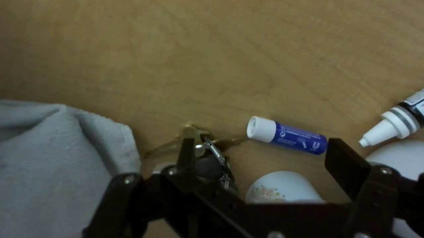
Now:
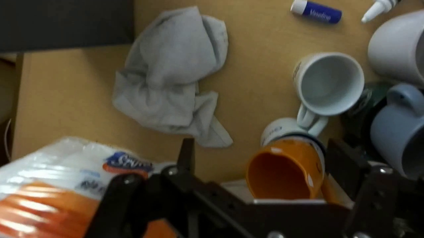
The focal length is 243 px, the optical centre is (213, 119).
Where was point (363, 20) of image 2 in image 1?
[362, 143]
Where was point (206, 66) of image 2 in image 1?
hidden
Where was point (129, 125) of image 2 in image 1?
out of view
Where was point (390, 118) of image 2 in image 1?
out of view
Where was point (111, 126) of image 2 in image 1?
out of view
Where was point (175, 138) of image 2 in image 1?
out of view
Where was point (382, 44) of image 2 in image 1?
hidden
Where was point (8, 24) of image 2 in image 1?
out of view
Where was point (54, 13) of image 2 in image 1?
out of view
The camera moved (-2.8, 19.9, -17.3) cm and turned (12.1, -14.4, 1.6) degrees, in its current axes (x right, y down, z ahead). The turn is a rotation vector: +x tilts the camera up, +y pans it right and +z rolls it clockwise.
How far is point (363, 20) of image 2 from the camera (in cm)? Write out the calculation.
Same point in image 1: (362, 143)
Lens distortion: small
With the camera's turn undone = (362, 143) rotated by (-12.1, 14.4, -1.6) degrees = (477, 203)
Disparity in y = 203 - 20 = 183 px
Pixels from centre = 203 - 119 = 84 px
Depth = (focal length × move down - pixels from centre × move ahead) / disparity = (243 × 19.9 - 84 × (-17.3)) / 183 = (4835.7 - (-1453.2)) / 183 = 6288.9 / 183 = 34.4 cm
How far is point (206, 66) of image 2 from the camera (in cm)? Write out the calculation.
Same point in image 1: hidden, so can't triangulate
Depth ≈ 36.6 cm
